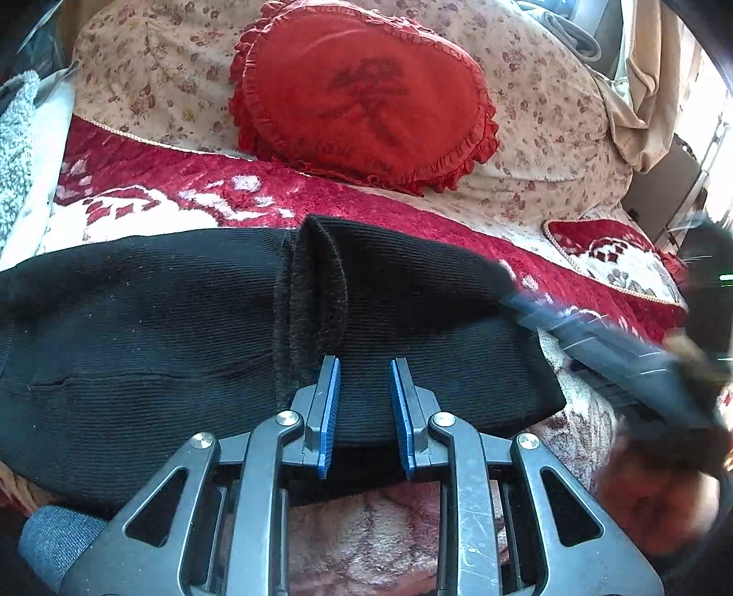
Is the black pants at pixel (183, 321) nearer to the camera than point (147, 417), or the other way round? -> point (147, 417)
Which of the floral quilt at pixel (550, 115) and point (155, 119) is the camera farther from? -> the floral quilt at pixel (550, 115)
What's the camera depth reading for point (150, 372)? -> 93 millimeters
